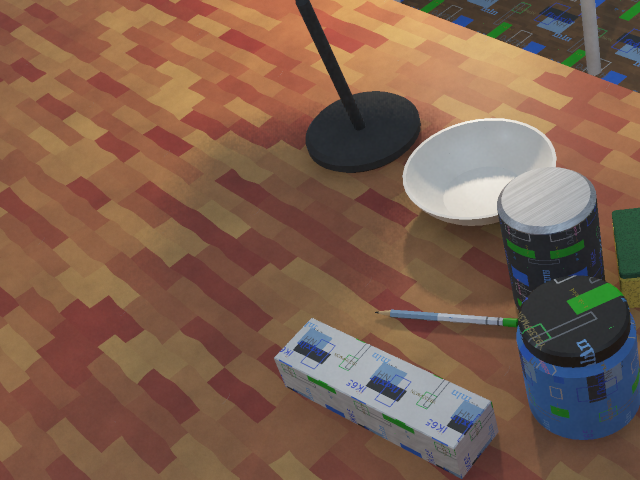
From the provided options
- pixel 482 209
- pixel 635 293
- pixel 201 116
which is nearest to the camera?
pixel 635 293

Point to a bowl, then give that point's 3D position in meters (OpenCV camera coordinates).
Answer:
(473, 168), at (0.144, -0.067, 1.042)

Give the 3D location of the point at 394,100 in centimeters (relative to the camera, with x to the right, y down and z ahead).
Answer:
(7.5, -14.1, 112.7)

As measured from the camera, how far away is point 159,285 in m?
1.04

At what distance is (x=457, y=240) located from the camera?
3.228 ft

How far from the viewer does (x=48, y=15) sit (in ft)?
4.88

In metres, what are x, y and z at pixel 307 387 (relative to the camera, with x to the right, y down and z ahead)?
(-0.010, 0.116, 0.879)

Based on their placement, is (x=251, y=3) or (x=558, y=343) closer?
(x=558, y=343)

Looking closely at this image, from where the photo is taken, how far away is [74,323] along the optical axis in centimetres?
102.8

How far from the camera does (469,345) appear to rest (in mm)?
893

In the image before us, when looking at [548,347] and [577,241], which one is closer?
[548,347]

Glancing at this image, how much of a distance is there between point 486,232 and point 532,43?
1522 millimetres

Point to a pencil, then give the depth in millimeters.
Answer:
(451, 318), 911 millimeters

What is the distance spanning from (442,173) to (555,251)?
0.23 m

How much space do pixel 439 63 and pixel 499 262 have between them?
1.029 feet

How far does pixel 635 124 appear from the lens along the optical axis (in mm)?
1038

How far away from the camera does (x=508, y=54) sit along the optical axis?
3.829ft

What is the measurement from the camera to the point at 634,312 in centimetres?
87.6

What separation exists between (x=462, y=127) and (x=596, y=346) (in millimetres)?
355
